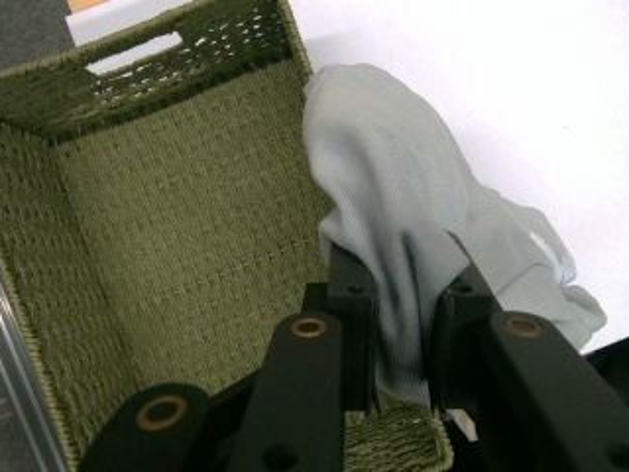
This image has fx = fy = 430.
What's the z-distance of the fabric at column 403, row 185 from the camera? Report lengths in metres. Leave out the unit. 0.092
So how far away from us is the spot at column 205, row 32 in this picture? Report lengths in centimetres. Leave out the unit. 34.6
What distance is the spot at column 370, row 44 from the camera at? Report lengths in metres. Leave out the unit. 0.416
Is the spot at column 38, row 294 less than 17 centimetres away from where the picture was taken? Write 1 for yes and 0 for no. 0
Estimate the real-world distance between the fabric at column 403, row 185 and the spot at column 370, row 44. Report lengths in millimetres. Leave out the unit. 371
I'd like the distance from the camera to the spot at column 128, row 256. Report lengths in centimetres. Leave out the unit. 42.4
